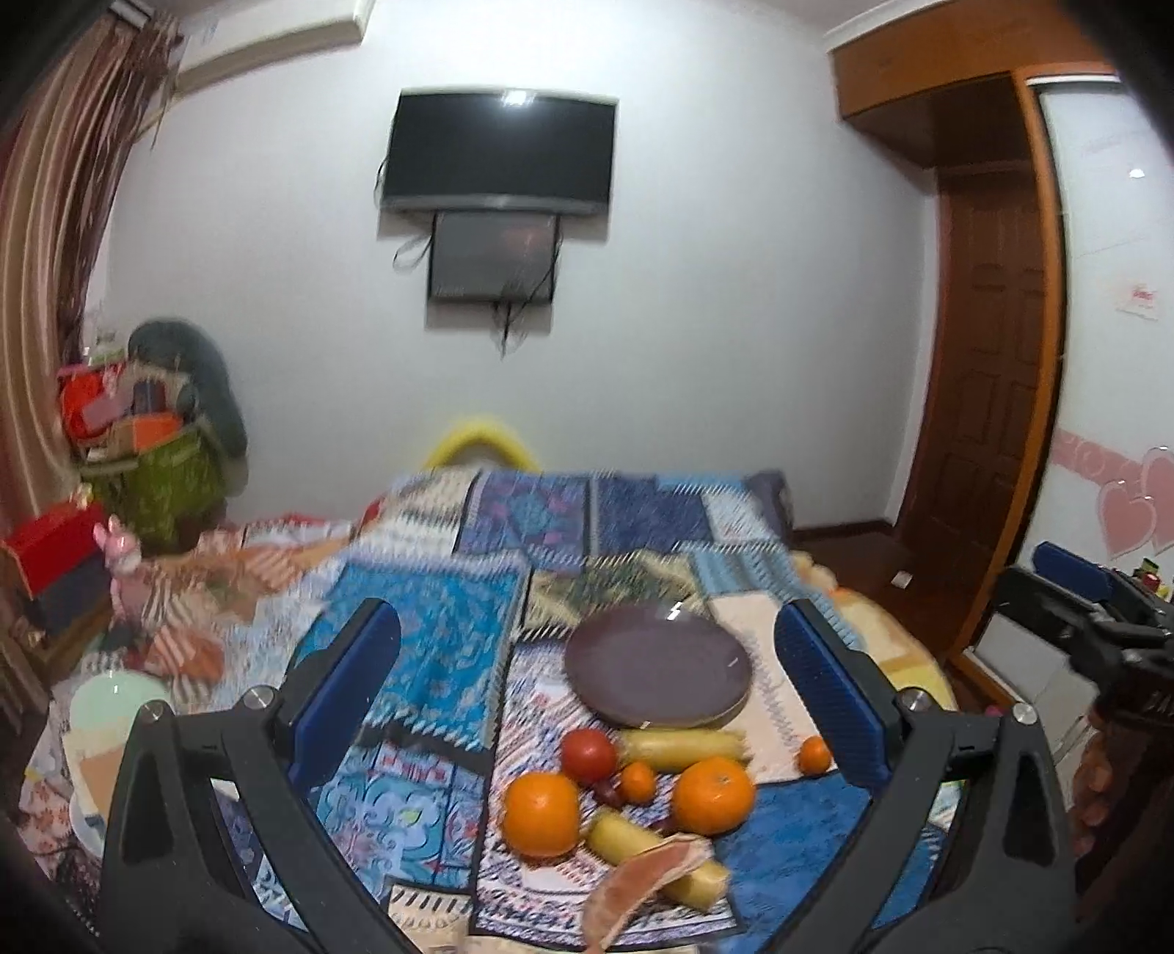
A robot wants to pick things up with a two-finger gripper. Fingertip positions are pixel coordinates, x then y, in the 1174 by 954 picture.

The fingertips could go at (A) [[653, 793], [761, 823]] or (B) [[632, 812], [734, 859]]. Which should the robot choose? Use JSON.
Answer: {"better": "A", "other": "misses"}

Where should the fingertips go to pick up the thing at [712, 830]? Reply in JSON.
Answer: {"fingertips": [[663, 781], [756, 824]]}

